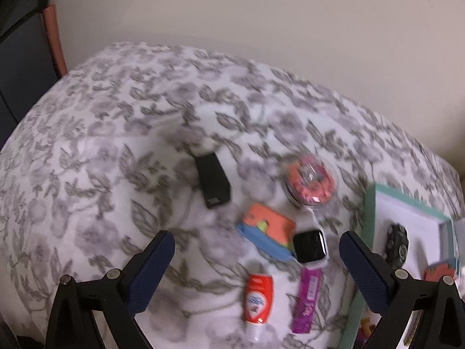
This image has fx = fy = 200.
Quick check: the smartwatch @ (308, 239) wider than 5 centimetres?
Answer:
no
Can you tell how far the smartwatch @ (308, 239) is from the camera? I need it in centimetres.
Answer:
18.2 centimetres
